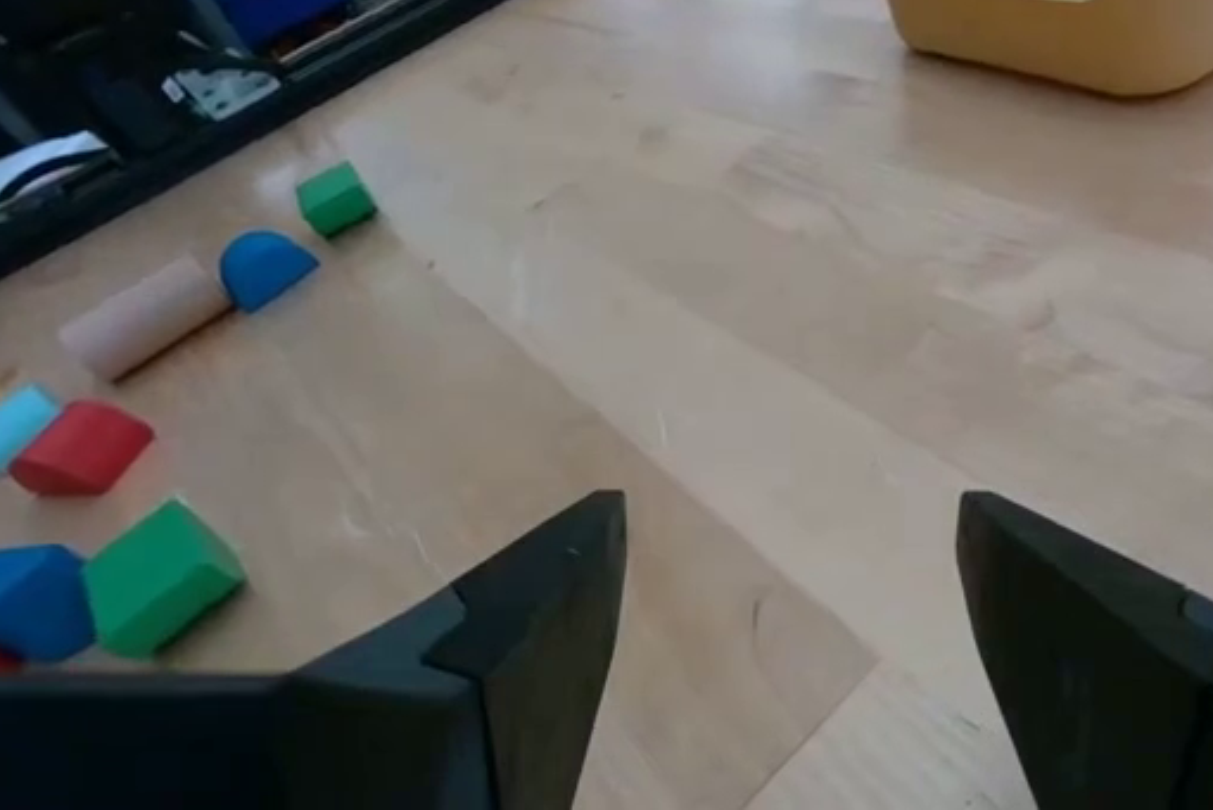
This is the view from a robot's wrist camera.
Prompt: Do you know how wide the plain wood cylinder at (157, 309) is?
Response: My estimate is 1.1in.

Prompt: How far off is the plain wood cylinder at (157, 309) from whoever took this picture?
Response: The camera is 13.0in from the plain wood cylinder at (157, 309).

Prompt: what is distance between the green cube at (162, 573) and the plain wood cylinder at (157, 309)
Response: Close to 6.9in.

